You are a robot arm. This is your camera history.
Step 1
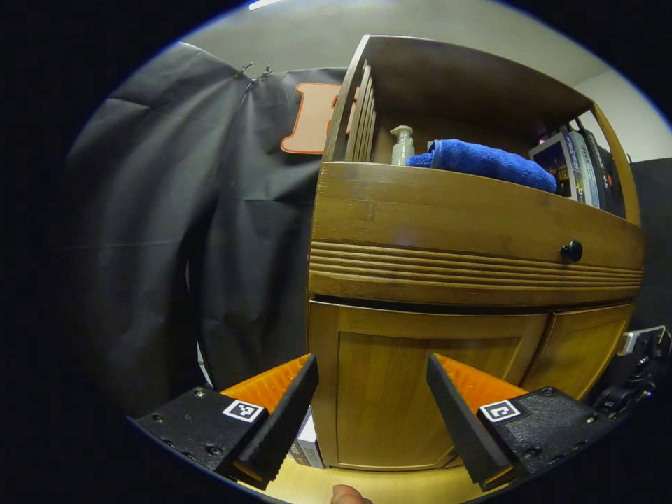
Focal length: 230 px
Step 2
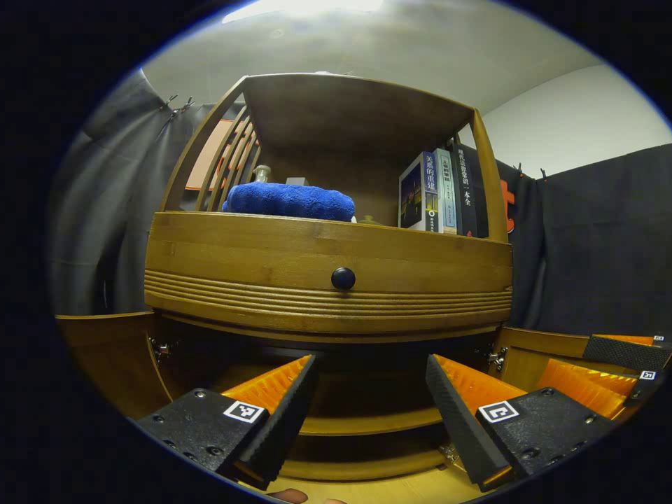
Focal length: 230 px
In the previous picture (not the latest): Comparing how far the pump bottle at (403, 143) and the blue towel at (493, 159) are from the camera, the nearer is the blue towel.
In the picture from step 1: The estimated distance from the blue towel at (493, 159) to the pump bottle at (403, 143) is 270 mm.
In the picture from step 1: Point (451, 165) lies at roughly 210 mm from the camera.
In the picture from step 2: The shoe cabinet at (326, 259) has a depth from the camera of 252 mm.
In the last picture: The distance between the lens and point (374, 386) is 429 mm.
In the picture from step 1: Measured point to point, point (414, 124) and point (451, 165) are 487 mm apart.
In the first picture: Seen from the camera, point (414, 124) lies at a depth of 552 mm.
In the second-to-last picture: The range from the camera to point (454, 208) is 183 mm.
